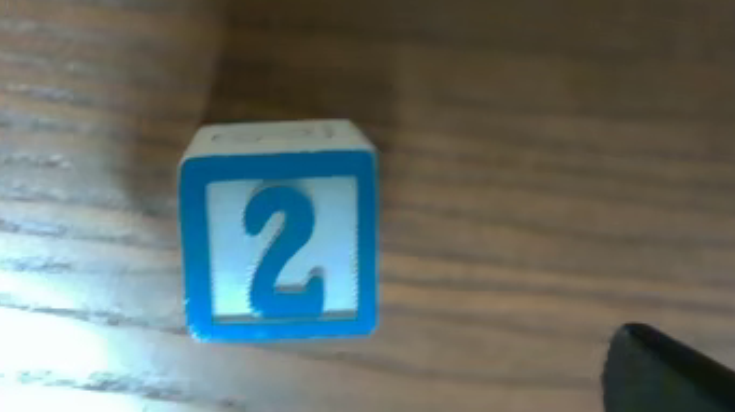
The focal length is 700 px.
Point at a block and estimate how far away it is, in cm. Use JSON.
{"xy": [276, 177], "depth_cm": 10.4}
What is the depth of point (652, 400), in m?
0.082
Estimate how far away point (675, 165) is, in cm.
13.8
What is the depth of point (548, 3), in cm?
13.3
